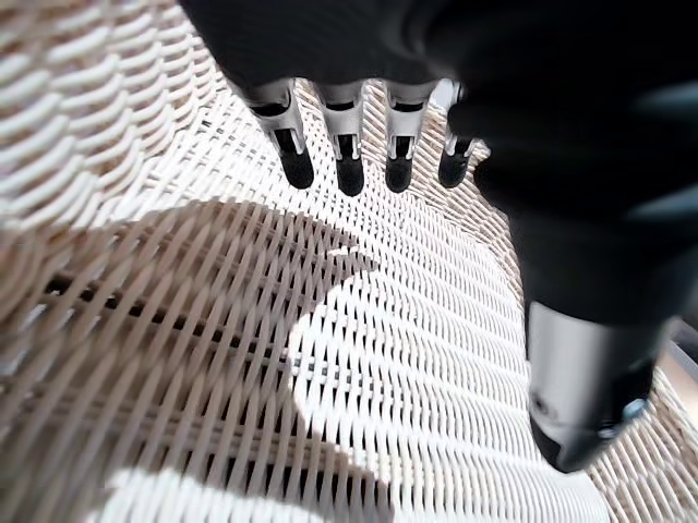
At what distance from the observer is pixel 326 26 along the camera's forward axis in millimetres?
61

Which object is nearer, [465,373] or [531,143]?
[531,143]

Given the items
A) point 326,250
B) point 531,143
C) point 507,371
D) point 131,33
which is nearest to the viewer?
point 531,143

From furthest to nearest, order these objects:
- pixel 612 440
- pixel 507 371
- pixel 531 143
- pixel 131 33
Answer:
pixel 507 371, pixel 131 33, pixel 612 440, pixel 531 143

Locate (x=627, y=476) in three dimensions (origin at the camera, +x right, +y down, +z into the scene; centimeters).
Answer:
(15.9, 11.4, 19.9)

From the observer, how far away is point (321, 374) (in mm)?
128

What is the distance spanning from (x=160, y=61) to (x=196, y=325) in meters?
0.09

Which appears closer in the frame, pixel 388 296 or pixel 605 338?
pixel 605 338

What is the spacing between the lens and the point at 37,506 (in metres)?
0.07

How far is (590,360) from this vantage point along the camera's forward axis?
61 mm

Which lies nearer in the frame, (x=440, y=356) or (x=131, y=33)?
(x=131, y=33)

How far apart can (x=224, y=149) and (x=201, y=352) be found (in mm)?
108

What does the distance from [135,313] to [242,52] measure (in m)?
0.07

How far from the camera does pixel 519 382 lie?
217mm

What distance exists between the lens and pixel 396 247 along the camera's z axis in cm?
21.9

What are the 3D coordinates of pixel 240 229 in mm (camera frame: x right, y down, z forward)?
(-48, -22, 143)

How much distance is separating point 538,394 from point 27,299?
0.395ft

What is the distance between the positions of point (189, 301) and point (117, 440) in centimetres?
4.3

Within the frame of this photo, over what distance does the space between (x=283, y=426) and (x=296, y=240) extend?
8.8cm

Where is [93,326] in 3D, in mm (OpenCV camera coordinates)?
(-68, 12, 89)

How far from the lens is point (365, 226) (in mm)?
212

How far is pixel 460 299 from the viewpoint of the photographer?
23.3 centimetres

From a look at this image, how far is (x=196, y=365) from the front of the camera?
9.9 cm
